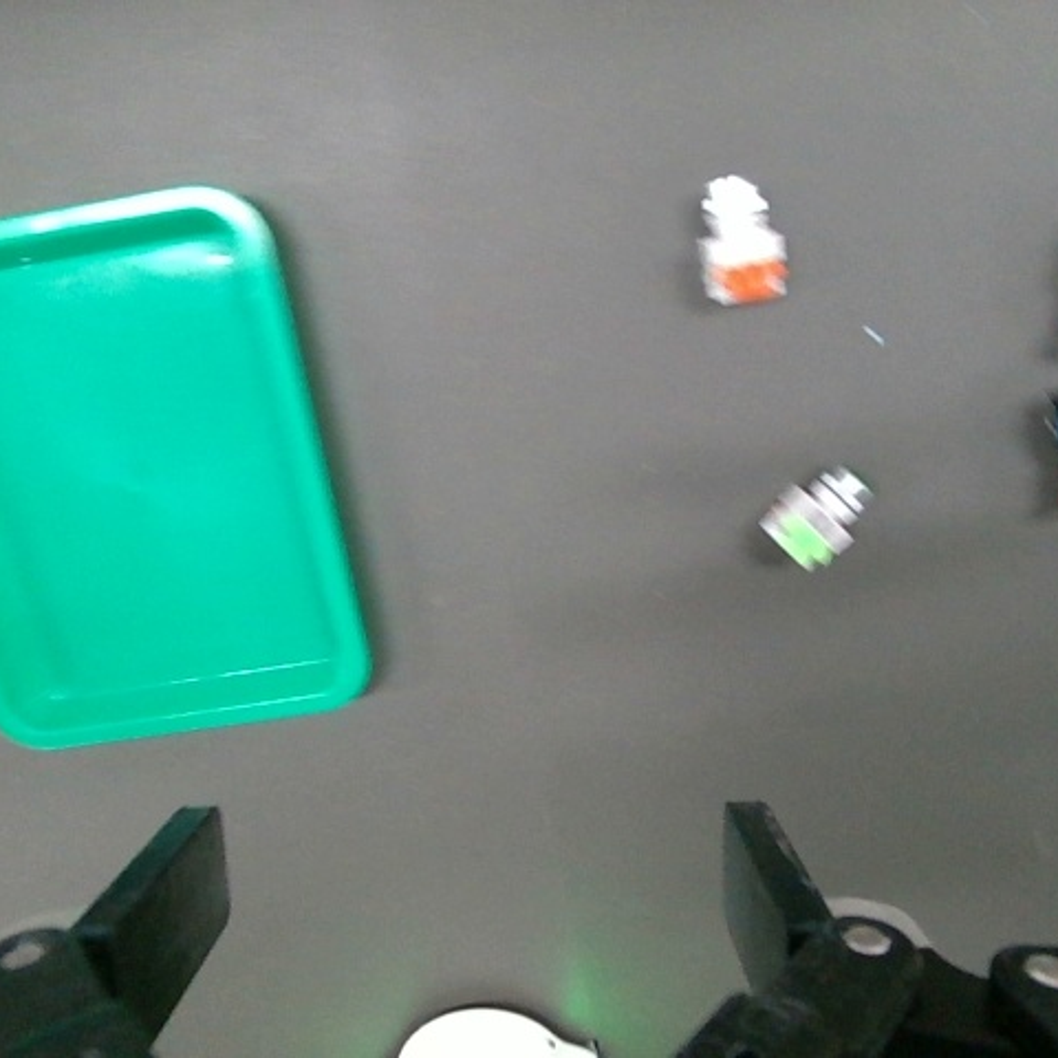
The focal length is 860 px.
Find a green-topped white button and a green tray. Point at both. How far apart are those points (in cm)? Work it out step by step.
Green-topped white button: at (816, 521), depth ≈ 52.9 cm
Green tray: at (95, 466), depth ≈ 54.7 cm
Offset across the image ≈ 45.9 cm
Depth offset = 54.7 − 52.9 = 1.8 cm
Total distance = √(offset across the image² + depth offset²) = √(45.9² + 1.8²) = 45.9 cm
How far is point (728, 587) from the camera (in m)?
0.572
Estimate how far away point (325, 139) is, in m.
0.488
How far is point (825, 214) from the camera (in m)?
0.499
